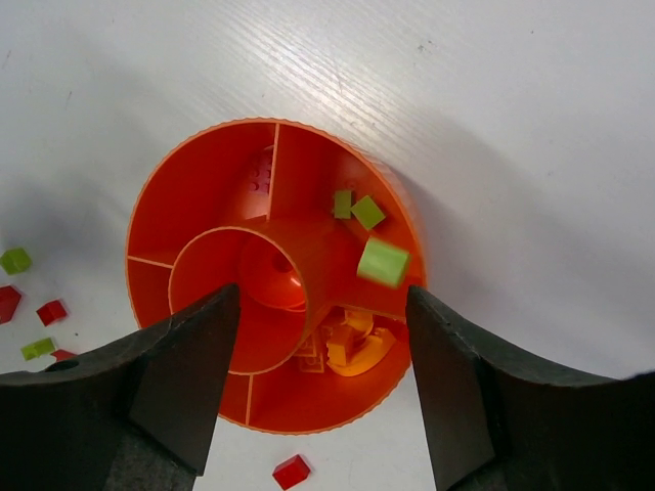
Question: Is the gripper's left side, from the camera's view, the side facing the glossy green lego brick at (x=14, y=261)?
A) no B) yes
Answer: B) yes

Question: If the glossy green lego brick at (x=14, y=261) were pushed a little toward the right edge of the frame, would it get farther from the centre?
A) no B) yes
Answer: A) no

